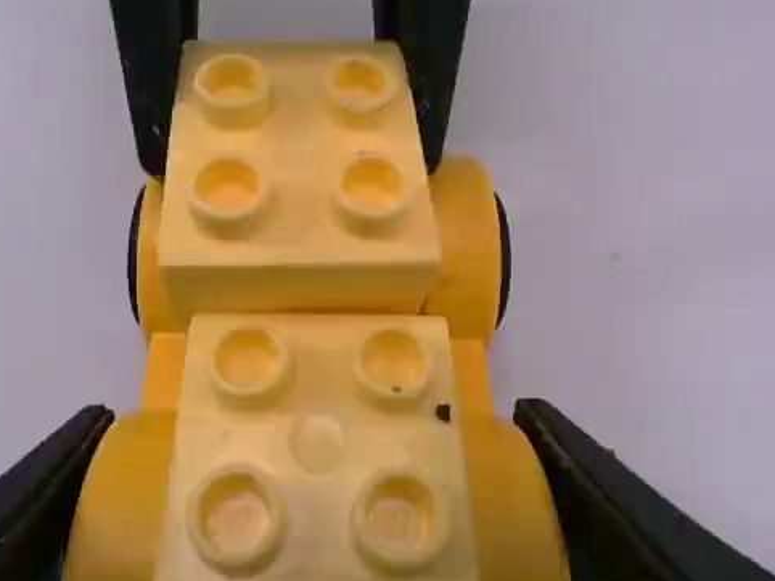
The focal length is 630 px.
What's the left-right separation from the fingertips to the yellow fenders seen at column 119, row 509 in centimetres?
2.2 centimetres to the left.
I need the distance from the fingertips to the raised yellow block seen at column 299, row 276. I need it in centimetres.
3.3 centimetres.
